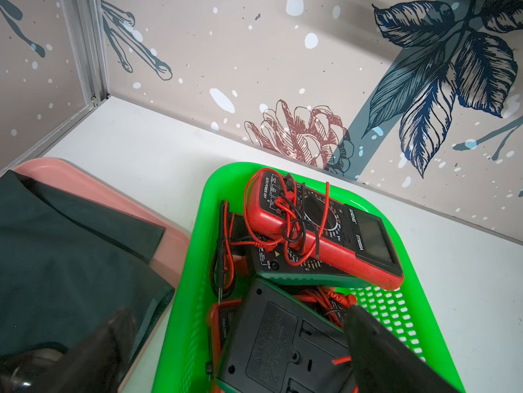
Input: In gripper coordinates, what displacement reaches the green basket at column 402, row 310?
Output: The hand-frame displacement from the fingertips to the green basket at column 402, row 310 is 18.7 centimeters right, 14.5 centimeters down and 10.8 centimeters forward.
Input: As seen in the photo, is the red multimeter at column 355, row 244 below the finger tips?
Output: No.
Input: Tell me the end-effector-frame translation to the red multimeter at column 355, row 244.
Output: Move 12.7 centimeters right, 7.4 centimeters down and 13.1 centimeters forward.
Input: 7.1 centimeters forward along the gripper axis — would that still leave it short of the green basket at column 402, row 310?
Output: yes
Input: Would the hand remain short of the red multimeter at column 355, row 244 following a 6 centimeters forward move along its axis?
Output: yes
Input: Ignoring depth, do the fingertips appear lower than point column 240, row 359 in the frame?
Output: No.
